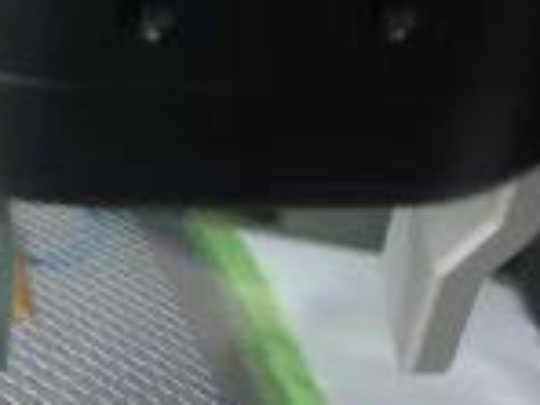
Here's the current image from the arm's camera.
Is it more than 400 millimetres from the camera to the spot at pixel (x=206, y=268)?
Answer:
yes
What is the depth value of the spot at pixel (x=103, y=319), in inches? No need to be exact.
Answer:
I'd estimate 26 inches.
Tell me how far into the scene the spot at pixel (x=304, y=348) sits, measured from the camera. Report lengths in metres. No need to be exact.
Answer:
That's 0.72 metres.
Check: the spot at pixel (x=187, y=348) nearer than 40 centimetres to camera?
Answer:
no
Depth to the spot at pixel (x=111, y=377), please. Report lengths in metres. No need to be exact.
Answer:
I'd estimate 0.60 metres.
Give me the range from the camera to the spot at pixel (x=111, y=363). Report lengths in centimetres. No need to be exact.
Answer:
Somewhere near 62 centimetres.
